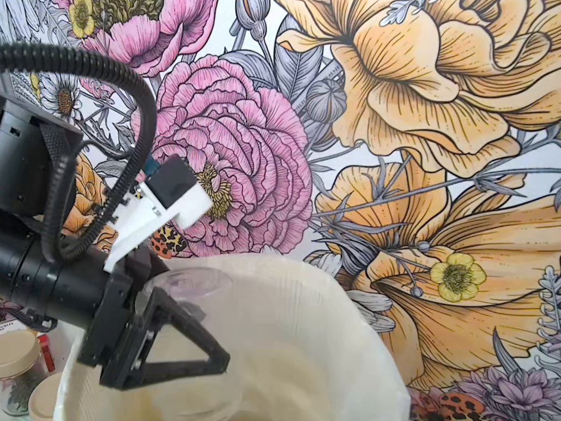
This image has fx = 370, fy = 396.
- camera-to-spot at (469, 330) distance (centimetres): 54.0
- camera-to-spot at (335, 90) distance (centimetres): 49.5
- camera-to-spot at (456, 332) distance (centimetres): 54.8
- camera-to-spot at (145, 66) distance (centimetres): 56.9
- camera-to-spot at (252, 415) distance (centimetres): 47.3
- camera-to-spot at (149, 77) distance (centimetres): 57.2
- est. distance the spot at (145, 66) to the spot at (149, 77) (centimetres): 1.7
